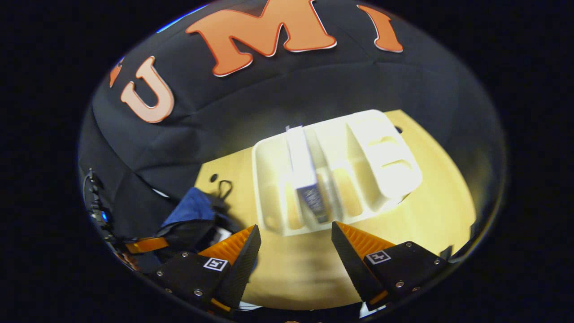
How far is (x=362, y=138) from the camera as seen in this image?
11.38 inches

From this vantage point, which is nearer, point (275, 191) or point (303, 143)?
point (303, 143)

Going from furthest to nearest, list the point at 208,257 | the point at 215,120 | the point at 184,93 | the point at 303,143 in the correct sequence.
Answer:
the point at 215,120 > the point at 184,93 > the point at 303,143 > the point at 208,257

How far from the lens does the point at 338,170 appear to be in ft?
1.411

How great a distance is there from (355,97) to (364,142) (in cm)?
26.7

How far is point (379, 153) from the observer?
10.30 inches

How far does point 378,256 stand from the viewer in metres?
0.058

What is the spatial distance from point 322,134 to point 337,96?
0.203m

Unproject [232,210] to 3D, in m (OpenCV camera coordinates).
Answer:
(-0.209, 0.192, 0.482)

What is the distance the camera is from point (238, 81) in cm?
33.4

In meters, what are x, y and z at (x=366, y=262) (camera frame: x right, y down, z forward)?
(0.050, 0.070, 0.060)

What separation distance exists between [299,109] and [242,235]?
0.460 m

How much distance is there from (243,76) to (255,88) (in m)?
0.059

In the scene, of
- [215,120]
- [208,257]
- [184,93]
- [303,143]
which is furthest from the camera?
[215,120]

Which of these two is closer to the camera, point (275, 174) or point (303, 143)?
point (303, 143)

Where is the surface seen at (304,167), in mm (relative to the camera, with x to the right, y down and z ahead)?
(24, 3, 208)

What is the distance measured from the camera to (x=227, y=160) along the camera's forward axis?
26.20 inches

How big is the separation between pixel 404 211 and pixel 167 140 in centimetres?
88.0

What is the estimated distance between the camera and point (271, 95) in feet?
1.310

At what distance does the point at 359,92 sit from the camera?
39.6 centimetres

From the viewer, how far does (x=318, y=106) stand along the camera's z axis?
1.481ft

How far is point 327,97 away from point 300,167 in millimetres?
354

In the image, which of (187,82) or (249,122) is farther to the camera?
(249,122)
